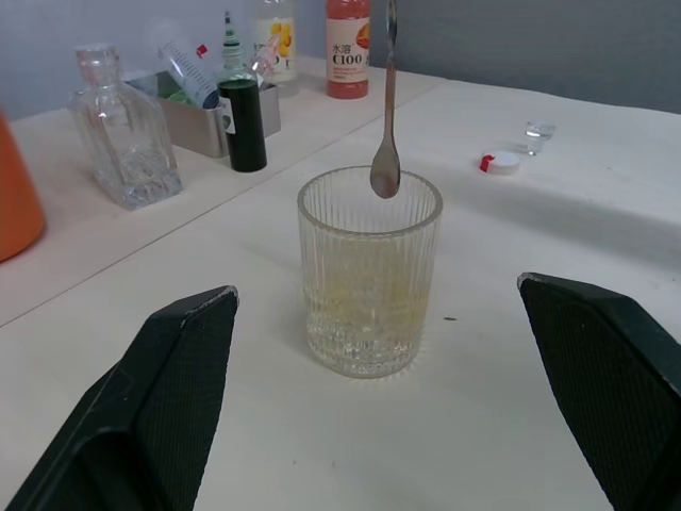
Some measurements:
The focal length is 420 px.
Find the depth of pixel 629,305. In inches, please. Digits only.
2.8
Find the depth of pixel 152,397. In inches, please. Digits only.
2.4
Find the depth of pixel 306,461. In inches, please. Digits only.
7.6
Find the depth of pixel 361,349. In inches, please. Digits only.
8.6
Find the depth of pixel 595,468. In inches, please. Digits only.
2.9
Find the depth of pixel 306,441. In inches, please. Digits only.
7.9
